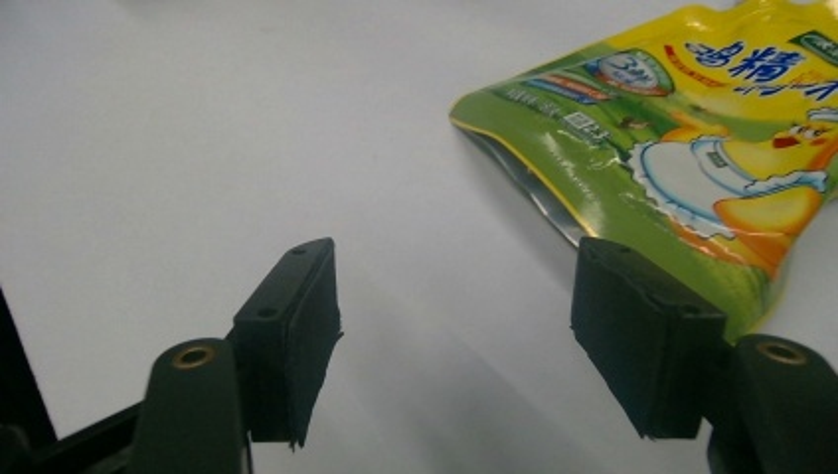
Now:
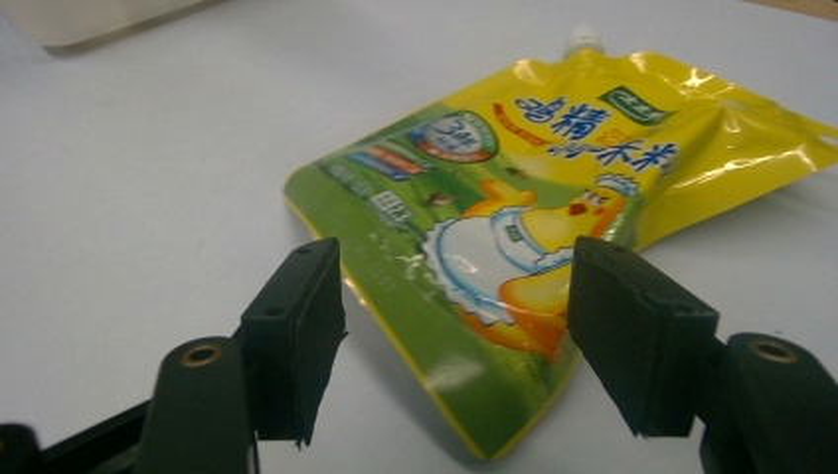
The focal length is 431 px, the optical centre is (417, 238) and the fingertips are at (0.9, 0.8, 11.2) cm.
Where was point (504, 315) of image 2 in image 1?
[723, 229]
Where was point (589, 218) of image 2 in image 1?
[805, 149]
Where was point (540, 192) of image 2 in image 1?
[733, 128]
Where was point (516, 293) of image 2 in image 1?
[732, 212]
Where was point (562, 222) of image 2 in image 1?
[767, 153]
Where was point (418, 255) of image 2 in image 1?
[623, 170]
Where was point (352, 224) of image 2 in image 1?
[548, 139]
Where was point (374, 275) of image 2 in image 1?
[577, 184]
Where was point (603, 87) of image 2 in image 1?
[792, 32]
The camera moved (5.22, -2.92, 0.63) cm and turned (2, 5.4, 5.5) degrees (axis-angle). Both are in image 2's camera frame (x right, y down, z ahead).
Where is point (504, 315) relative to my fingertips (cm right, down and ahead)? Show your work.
Same point in image 1: (723, 229)
Lens distortion: small
With the camera's turn undone = (723, 229) rotated by (-2, -5.4, -5.5) degrees = (664, 218)
Disparity in x = 664 - 504 = 160 px
Pixels from centre = 664 - 417 = 247 px
Depth = (focal length * move right - pixels from centre * move ahead) / disparity = (431 * 5.22 - 247 * 0.63) / 160 = (2249.82 - 155.61) / 160 = 2094.21 / 160 = 13.1 cm
Right of the camera = (x - centre x) * depth / focal length = (504 - 417) * 13.1 / 431 = 2.6 cm
Down from the camera = (y - centre y) * depth / focal length = (315 - 238) * 13.1 / 431 = 2.3 cm
Offset = (right, down, depth) - fingertips = (2.6, 2.3, 13.1) - (0.9, 0.8, 11.2) = (1.7, 1.5, 1.9) cm
Is that point where the fingertips would close? no
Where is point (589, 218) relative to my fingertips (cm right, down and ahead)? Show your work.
Same point in image 1: (805, 149)
Lens distortion: small
With the camera's turn undone = (805, 149) rotated by (-2, -5.4, -5.5) degrees = (726, 139)
Disparity in x = 726 - 589 = 137 px
Pixels from centre = 726 - 417 = 309 px
Depth = (focal length * move right - pixels from centre * move ahead) / disparity = (431 * 5.22 - 309 * 0.63) / 137 = (2249.82 - 194.67) / 137 = 2055.15 / 137 = 15.0 cm
Right of the camera = (x - centre x) * depth / focal length = (589 - 417) * 15.0 / 431 = 6.0 cm
Down from the camera = (y - centre y) * depth / focal length = (218 - 238) * 15.0 / 431 = -0.7 cm
Offset = (right, down, depth) - fingertips = (6.0, -0.7, 15.0) - (0.9, 0.8, 11.2) = (5.1, -1.5, 3.8) cm
Is that point where the fingertips would close? no
